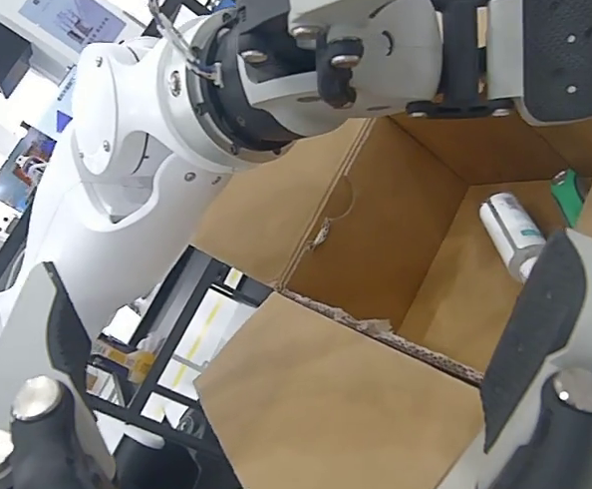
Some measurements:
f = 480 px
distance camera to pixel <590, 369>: 0.074 meters
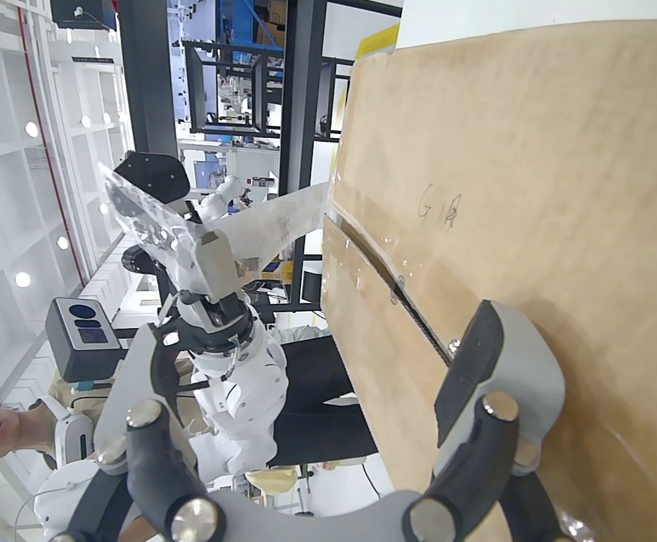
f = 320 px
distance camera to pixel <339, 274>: 0.266 meters
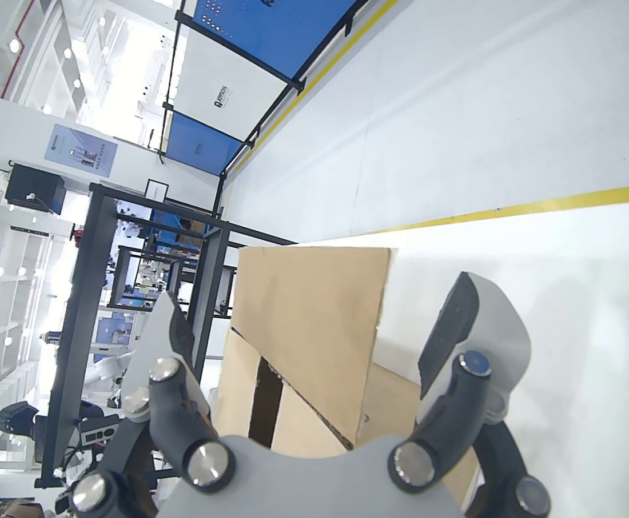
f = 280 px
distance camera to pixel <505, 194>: 0.888 meters
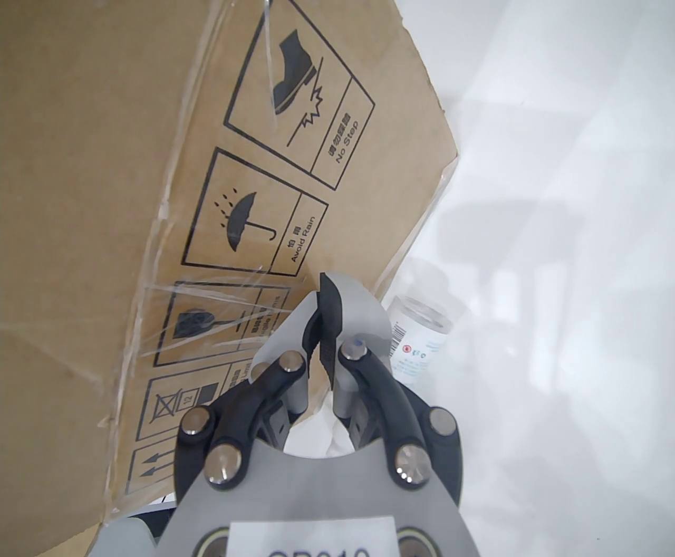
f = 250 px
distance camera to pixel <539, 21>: 0.140 meters
